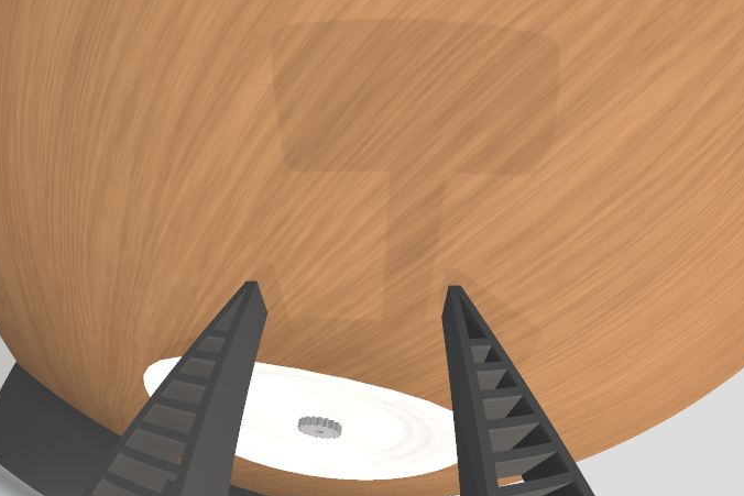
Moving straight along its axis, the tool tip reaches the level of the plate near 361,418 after 0.012 m.
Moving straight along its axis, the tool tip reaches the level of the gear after 0.006 m.
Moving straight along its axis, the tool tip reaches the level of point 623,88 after 0.013 m.
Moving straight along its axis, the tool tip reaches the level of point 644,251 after 0.012 m.
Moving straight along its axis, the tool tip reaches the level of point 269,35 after 0.017 m.
